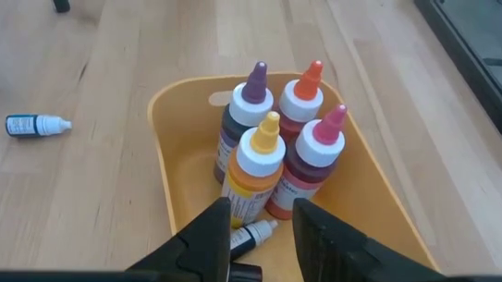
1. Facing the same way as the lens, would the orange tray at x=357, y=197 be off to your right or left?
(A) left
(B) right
B
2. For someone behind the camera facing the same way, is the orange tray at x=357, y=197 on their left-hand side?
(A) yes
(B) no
B
